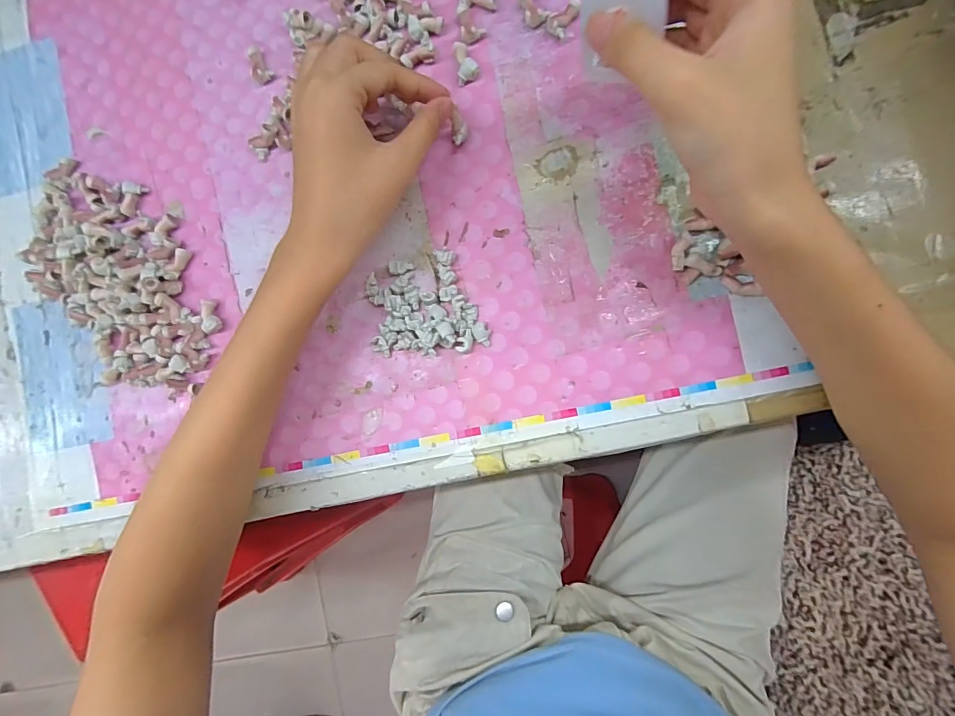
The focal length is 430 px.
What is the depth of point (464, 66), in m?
0.264
